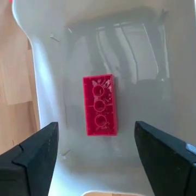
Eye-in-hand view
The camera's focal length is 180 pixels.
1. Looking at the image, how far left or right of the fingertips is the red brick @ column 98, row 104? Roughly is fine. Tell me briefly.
8 millimetres right.
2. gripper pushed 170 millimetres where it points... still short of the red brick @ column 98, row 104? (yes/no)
no
